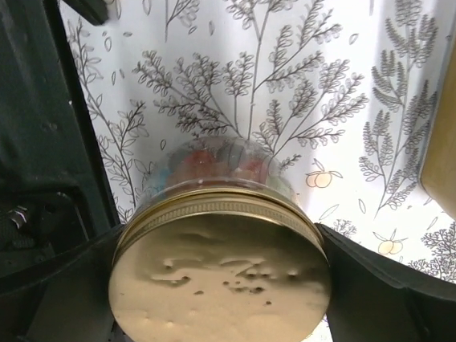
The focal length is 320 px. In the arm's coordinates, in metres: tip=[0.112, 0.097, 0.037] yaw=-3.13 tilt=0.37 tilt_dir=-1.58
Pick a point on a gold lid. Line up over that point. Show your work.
Gold lid: at (221, 281)
Where the gripper would land: (221, 231)
Offset right in the picture ≈ 0.001 m
Offset up in the picture ≈ 0.010 m (as if seen from straight overhead; perspective puts the point's pixel below the landing spot)
Picture right, in the arm's axes = (cos(yaw), sin(yaw)) = (cos(-3.13), sin(-3.13)) = (-1.000, -0.012)
Picture up, in the arm's axes = (-sin(yaw), cos(yaw)) = (0.012, -1.000)
Move = offset right * picture right + offset up * picture up = 0.001 * (-1.000, -0.012) + 0.010 * (0.012, -1.000) = (-0.001, -0.010) m
New position = tip + move = (0.112, 0.097) + (-0.001, -0.010) = (0.111, 0.087) m
Length of the move = sqrt((-0.001)^2 + (-0.010)^2) = 0.010 m
Already lined up (within 0.02 m)? 0.010 < 0.02, so yes
